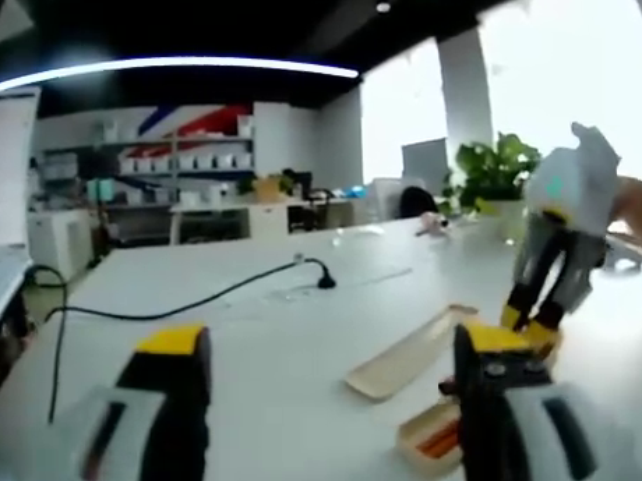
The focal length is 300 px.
Q: Could you estimate how far point (x=411, y=239) is from the camera?
1) 94.7cm
2) 200.1cm
3) 423.1cm
A: 1
Q: Distance, point (x=342, y=410) to point (x=420, y=201)?
1) 55.2cm
2) 114.6cm
3) 165.3cm
4) 79.5cm
A: 3
Q: If I'm looking through this camera, how far away is point (x=303, y=448)?
1) 41.2cm
2) 19.0cm
3) 89.5cm
A: 2
Q: Compare point (x=405, y=200) with point (x=385, y=81): which one is closer to the camera?
1) point (x=405, y=200)
2) point (x=385, y=81)
A: 1
Q: Tell me how far it is between point (x=385, y=81) and point (x=411, y=239).
1) 654.1cm
2) 340.0cm
3) 91.9cm
4) 176.7cm
A: 2
Q: Determine whether point (x=366, y=395) is positioned farther from the camera than point (x=420, y=201).
1) No
2) Yes
A: 1
Q: So how far away from us is point (x=342, y=410) in this picture?
1) 23.5cm
2) 50.4cm
3) 16.0cm
4) 34.4cm
A: 1
